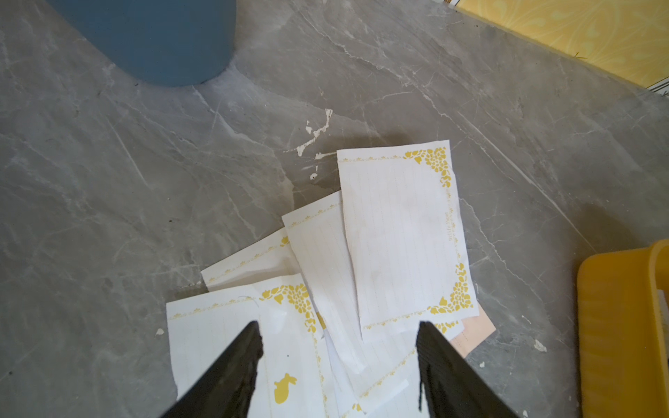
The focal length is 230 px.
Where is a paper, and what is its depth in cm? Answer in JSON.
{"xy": [405, 234], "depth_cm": 20.1}
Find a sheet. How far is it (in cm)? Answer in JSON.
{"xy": [375, 362], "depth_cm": 17.6}
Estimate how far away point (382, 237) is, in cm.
19.8
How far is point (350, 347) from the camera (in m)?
0.177
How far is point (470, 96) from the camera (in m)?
0.296
